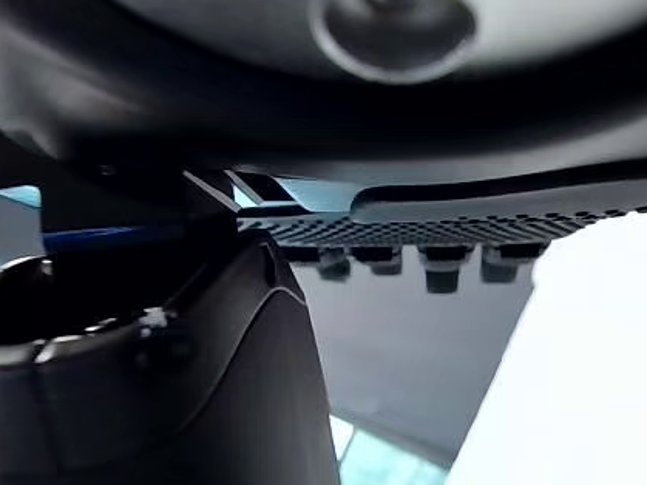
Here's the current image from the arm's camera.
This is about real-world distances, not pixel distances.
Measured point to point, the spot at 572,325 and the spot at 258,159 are 25 in apart.
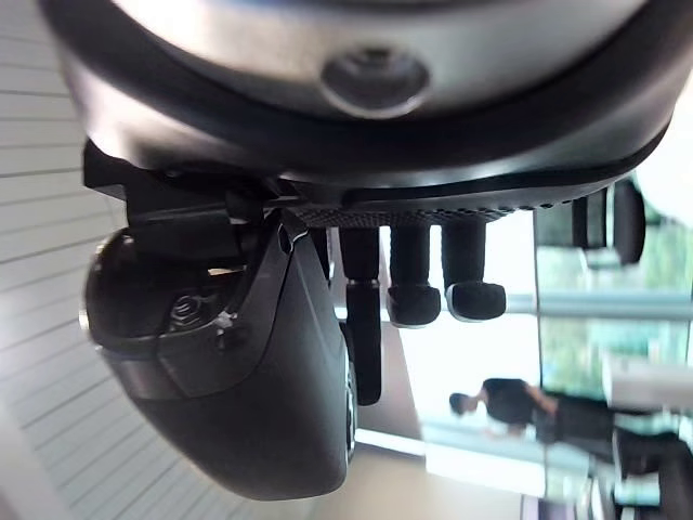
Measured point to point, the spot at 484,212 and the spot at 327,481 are 3 in apart.
